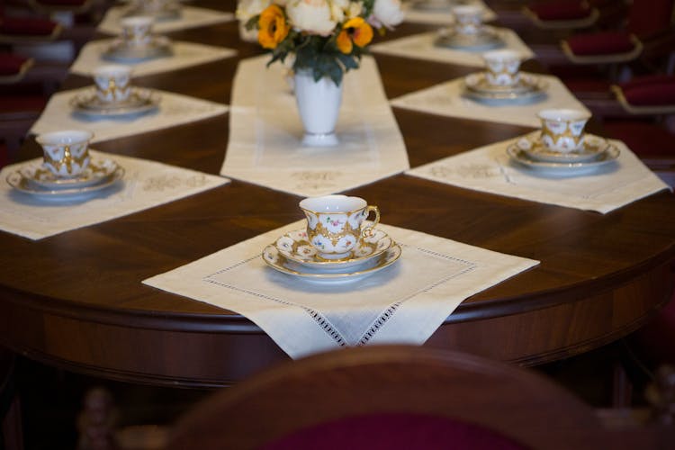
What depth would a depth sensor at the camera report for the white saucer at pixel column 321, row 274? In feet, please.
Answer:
7.2
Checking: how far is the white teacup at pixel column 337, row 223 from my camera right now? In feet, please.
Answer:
7.3
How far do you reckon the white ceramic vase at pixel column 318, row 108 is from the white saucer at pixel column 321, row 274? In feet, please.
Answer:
2.4
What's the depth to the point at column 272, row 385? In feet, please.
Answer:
5.1
